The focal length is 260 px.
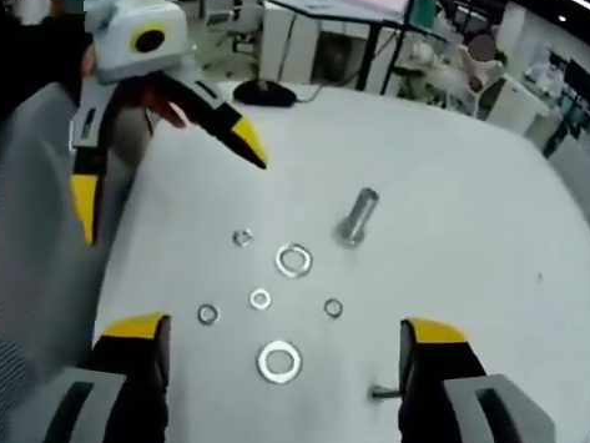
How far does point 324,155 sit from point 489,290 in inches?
11.59

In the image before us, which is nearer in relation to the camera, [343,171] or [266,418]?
[266,418]

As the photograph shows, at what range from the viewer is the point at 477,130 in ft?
1.839

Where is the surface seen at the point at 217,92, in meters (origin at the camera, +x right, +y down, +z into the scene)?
(-0.067, -0.114, 0.208)

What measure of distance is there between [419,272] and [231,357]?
8.25 inches

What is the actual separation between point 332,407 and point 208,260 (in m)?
0.173

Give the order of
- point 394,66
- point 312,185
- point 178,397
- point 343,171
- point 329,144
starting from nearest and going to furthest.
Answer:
point 178,397 → point 312,185 → point 343,171 → point 329,144 → point 394,66

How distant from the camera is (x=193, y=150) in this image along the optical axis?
1.087ft

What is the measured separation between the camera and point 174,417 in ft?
0.485

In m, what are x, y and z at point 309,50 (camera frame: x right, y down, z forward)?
(0.133, -1.254, 1.660)

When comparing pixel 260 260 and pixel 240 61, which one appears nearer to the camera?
pixel 260 260

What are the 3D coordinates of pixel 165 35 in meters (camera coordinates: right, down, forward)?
(-0.091, -0.133, 0.138)

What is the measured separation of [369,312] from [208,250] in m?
0.165

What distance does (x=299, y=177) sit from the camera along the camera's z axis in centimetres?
32.6

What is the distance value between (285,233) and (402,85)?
227.0cm

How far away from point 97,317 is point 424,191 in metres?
0.427

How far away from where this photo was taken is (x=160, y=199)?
0.273m

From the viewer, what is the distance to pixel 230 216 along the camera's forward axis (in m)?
0.274

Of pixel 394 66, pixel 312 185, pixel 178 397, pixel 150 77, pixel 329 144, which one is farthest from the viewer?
pixel 394 66

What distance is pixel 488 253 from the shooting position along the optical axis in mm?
301

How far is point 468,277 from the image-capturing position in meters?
0.272

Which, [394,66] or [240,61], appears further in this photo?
[240,61]

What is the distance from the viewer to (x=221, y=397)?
16.7cm
